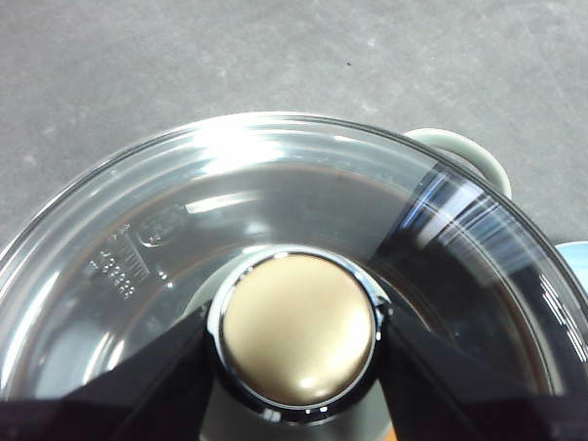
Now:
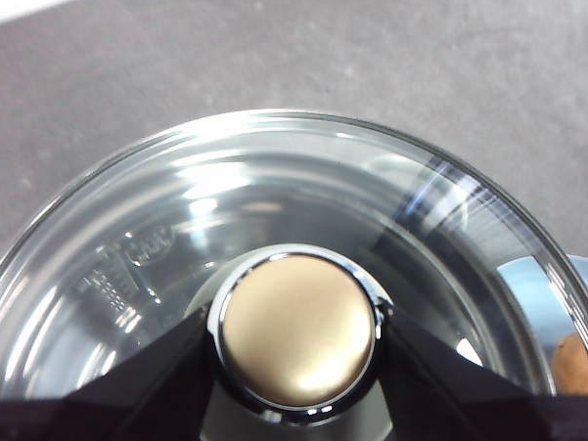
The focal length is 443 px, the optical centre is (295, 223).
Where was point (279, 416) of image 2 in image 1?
moved
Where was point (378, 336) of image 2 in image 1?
moved
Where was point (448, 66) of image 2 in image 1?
[478, 37]
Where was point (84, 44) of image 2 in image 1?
[90, 13]
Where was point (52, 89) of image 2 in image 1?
[57, 61]
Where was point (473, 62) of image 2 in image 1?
[504, 33]
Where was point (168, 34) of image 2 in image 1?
[179, 2]
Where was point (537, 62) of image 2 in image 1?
[573, 34]
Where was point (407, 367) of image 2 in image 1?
on the gripper
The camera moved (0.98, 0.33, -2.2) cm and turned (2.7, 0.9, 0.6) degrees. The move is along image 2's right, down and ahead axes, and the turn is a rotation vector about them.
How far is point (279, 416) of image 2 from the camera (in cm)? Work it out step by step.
Same point in image 1: it moved, so can't triangulate
Estimated depth ≈ 10.0 cm
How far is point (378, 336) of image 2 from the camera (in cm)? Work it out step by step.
Same point in image 1: it moved, so can't triangulate
Estimated depth ≈ 11.3 cm
